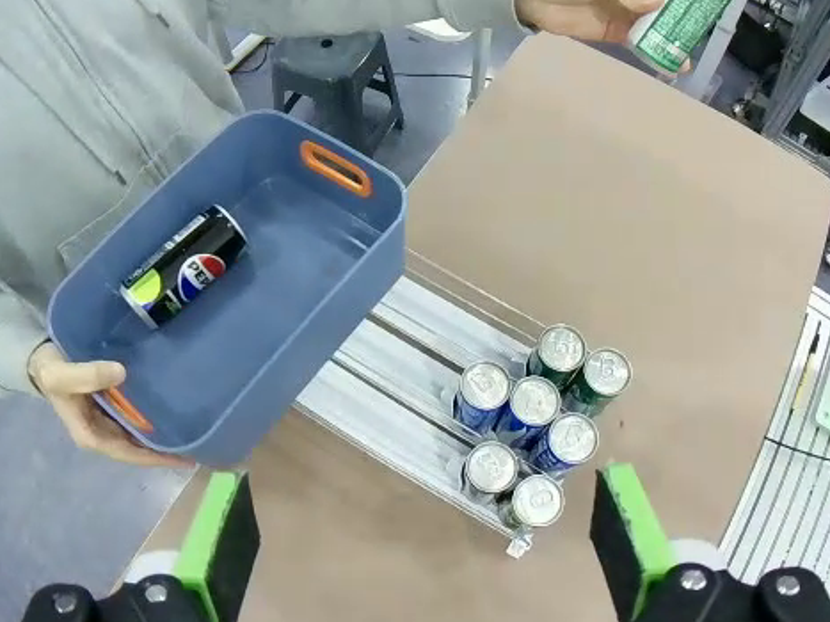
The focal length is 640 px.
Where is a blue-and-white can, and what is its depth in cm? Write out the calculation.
Pixel: (484, 388)
Edge pixels: (461, 385), (502, 406)
Apparent size = √((502 − 461)² + (406 − 385)²) = 46 px
Physical size ≈ 4.7 cm
Depth = focal length × physical size / apparent size = 640 × 4.7 / 46 = 65.4 cm
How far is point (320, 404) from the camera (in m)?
0.76
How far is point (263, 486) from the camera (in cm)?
72.2
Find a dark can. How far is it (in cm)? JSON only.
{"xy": [203, 249], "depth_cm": 53.5}
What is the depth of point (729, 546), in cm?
81.3
